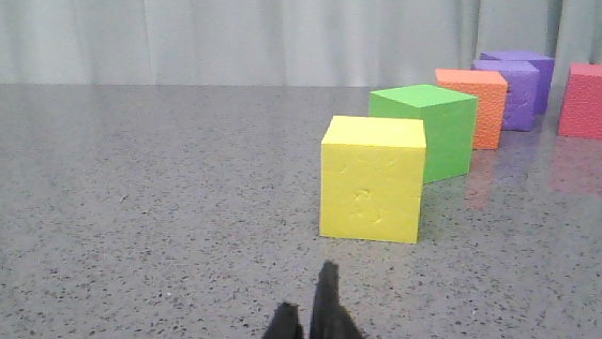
Operator: On the image's horizontal axis, does the block at 372,156 fall left or right of the orange cube at 485,85?
Robot: Left
Operator: As the frame is displayed, does the block at 372,156 sit down or up from the orange cube at 485,85?
Robot: Down
Operator: Is a finger opening of 8 cm too small for the block at 372,156?
Robot: No
Operator: would the block at 372,156 travel farther from the camera or closer to it on its way to the orange cube at 485,85?
Robot: Farther
